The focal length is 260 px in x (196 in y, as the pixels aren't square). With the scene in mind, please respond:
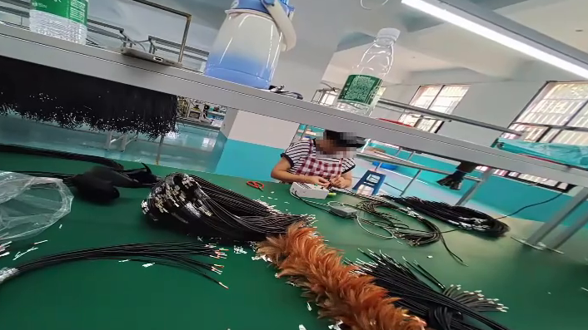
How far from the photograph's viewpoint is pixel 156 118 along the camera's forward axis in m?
1.74

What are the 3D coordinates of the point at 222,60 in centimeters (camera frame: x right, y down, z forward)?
(-11.7, -22.3, 42.2)

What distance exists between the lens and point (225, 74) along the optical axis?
1.402 ft

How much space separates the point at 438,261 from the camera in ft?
3.15

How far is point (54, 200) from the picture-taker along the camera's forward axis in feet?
1.74

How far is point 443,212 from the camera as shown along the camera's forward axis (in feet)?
5.33

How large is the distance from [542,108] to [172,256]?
957.9 centimetres

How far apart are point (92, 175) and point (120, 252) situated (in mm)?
346

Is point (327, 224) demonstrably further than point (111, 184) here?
Yes

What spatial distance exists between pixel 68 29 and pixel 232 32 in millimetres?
227

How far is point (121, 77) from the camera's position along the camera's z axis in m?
0.33

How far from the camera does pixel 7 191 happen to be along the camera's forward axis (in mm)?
387

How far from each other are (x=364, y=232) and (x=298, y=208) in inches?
10.09

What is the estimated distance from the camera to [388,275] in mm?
718

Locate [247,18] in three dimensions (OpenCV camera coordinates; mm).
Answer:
(-74, -294, 413)

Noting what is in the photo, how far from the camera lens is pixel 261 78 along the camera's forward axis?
45.3 cm

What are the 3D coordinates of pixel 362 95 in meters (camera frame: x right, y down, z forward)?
(0.110, -0.155, 0.494)

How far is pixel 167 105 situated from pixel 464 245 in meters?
1.93

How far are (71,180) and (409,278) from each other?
988 millimetres
